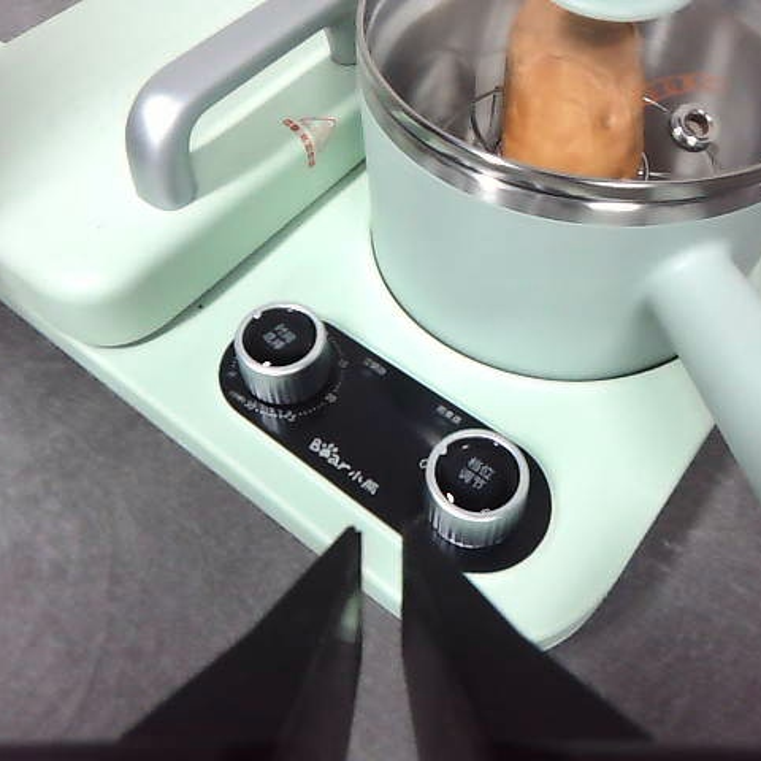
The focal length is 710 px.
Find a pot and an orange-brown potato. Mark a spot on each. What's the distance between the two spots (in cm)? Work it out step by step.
Pot: at (544, 273), depth ~ 22.0 cm
Orange-brown potato: at (576, 72), depth ~ 23.6 cm
Difference in the image plane ~ 7.0 cm
Depth difference = 23.6 - 22.0 = 1.6 cm
Straight-line distance = sqrt(difference in the image plane**2 + depth difference**2) = sqrt(7.0**2 + 1.6**2) = 7.2 cm
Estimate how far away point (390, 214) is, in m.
0.255
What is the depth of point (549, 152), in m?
0.238
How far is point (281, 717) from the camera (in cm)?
7.0
